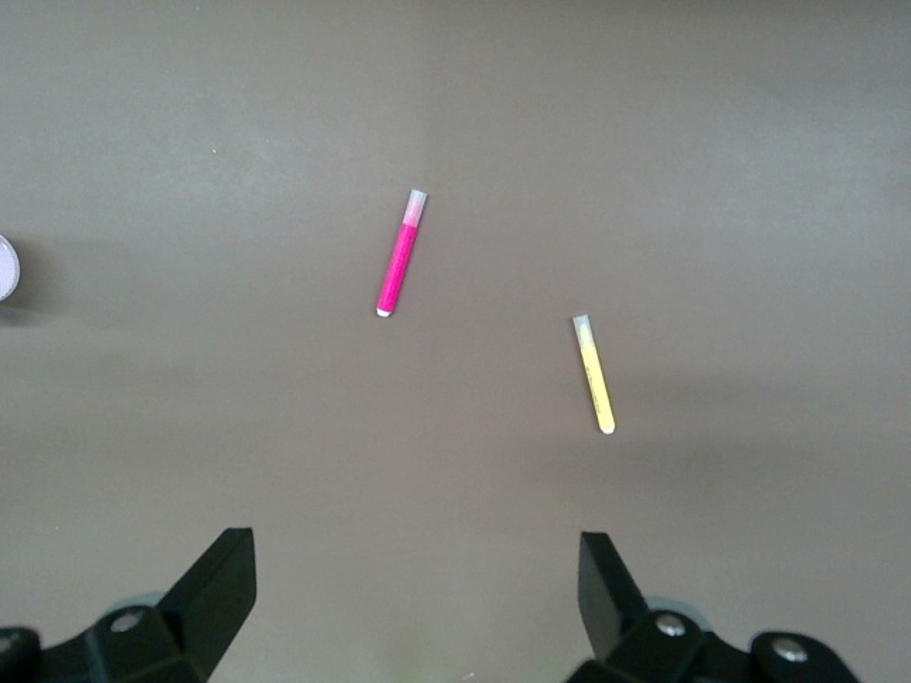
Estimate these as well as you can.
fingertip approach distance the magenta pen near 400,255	42.2 cm
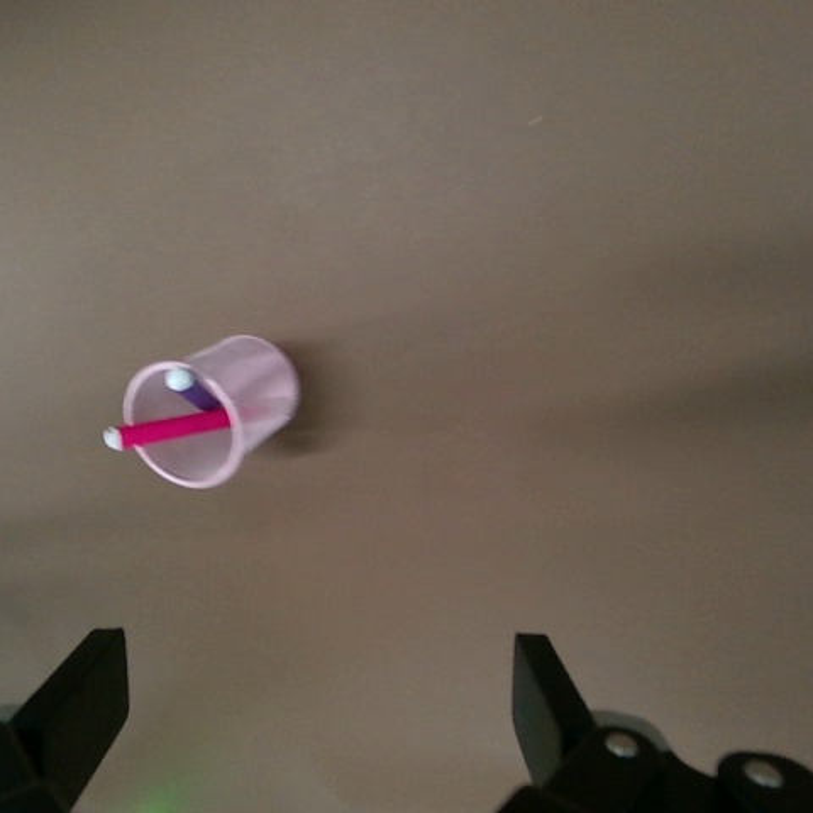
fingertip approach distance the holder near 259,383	31.0 cm
